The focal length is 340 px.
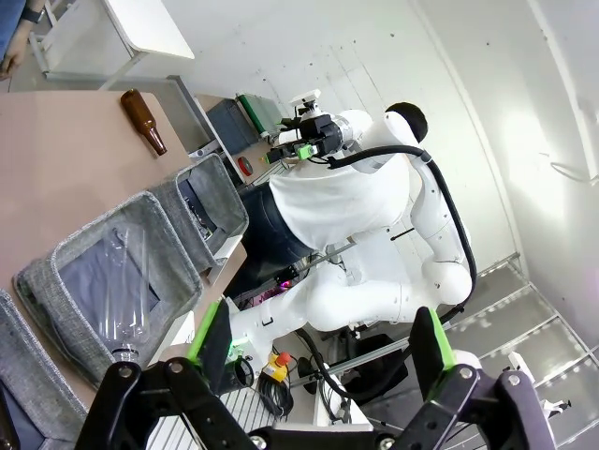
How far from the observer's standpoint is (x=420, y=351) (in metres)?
0.123

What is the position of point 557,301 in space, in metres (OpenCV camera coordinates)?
(2.550, 0.708, 2.624)

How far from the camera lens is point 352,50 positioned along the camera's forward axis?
303.3 centimetres

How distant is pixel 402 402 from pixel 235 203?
2.877 metres

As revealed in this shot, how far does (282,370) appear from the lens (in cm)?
103.9

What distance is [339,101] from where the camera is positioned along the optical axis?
3249 mm

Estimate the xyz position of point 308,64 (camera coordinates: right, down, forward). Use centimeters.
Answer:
(8.6, -166.2, 314.2)

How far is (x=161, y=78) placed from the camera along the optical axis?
292.7cm

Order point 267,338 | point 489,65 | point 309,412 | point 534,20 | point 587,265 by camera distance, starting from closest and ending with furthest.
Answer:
point 267,338 < point 309,412 < point 534,20 < point 587,265 < point 489,65

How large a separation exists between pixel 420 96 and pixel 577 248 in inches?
81.66

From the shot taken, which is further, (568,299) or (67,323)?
(568,299)

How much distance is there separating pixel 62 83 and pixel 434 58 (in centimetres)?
326.0

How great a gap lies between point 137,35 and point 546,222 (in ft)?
10.433

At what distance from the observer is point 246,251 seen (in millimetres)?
1076

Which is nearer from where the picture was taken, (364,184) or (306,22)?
(364,184)

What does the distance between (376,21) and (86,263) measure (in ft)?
11.158

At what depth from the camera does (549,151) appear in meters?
1.945

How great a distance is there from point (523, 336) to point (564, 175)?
5.266 ft

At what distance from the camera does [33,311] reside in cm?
34.7

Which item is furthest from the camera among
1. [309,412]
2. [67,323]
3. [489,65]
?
[489,65]

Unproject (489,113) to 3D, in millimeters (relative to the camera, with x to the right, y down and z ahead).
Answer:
(1757, -1075, 2690)

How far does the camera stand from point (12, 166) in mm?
398

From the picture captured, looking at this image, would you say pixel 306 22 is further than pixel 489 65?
Yes
